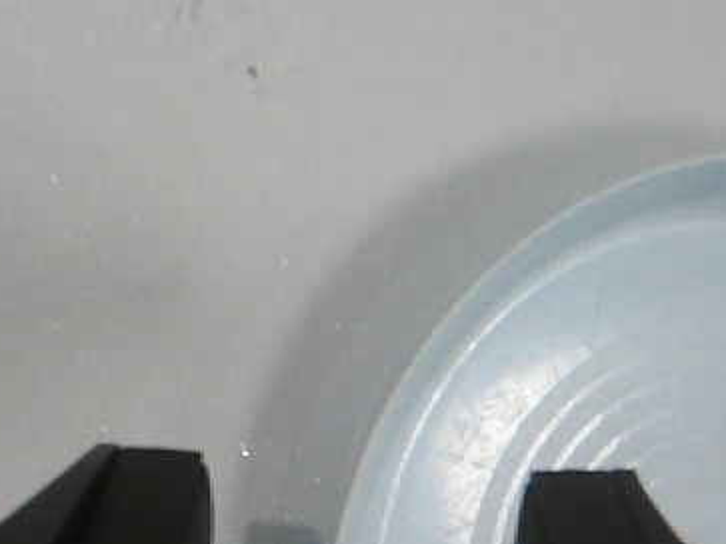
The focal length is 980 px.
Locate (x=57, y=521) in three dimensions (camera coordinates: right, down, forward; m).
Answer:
(-0.029, 0.024, 0.094)

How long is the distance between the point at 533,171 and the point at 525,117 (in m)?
0.01

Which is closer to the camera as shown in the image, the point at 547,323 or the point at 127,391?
the point at 127,391

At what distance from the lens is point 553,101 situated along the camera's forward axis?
0.20m

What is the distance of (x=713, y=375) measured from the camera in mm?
212

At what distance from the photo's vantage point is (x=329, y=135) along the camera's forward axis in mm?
185

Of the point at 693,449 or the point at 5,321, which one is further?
the point at 693,449

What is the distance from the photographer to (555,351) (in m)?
0.20

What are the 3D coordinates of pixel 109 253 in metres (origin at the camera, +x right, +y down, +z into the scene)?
(-0.045, -0.003, 0.176)

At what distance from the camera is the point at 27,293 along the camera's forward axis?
173mm

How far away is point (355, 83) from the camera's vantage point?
18.6 centimetres

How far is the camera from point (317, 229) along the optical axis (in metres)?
0.19

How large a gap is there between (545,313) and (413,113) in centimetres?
4.9

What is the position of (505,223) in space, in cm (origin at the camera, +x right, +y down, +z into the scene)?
(2.8, -1.0, 19.6)

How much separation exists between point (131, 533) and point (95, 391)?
0.08 meters

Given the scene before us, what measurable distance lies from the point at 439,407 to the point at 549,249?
3.9 centimetres

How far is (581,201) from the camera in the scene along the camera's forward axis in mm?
199

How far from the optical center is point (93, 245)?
0.576ft

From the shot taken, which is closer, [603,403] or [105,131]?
[105,131]

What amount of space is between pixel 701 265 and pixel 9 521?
6.26 inches

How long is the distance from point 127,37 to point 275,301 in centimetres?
5.4
